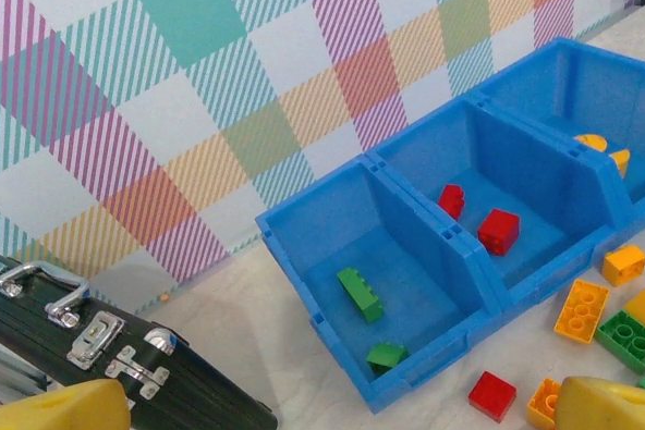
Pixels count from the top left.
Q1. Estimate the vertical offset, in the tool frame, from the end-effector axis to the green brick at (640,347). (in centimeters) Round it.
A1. Down: 18 cm.

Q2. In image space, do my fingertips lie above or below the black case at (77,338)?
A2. Below.

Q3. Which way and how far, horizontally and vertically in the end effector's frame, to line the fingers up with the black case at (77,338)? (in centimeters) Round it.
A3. Left: 18 cm and down: 12 cm.

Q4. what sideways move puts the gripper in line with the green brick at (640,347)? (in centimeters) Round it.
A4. Right: 27 cm.

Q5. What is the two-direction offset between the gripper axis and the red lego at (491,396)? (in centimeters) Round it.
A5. Right: 14 cm and down: 22 cm.

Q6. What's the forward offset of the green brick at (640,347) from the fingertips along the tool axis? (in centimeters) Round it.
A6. 23 cm.

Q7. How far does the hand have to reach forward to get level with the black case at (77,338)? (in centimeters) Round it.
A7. 17 cm.

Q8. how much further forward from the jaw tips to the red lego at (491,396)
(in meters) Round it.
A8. 0.22 m.

